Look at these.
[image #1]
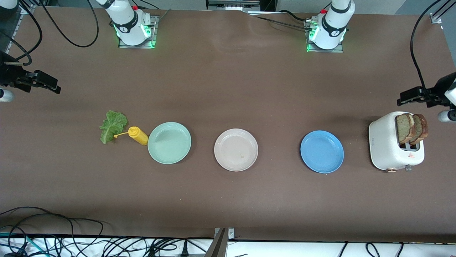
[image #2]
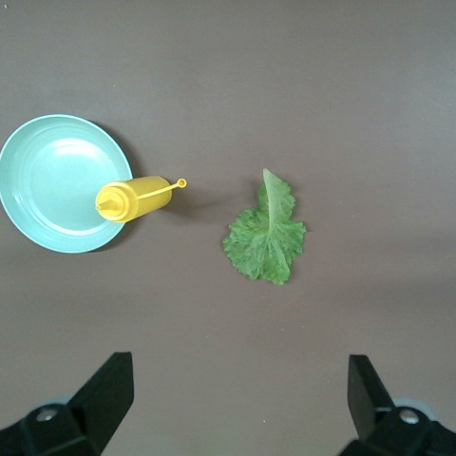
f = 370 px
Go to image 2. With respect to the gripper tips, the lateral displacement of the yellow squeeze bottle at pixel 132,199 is 14 centimeters to the left.
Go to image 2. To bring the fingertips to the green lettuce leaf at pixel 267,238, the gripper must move 1 centimeter to the right, 0 centimeters up and 39 centimeters forward.
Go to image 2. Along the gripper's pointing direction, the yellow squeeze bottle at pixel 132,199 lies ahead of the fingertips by 25 centimeters.
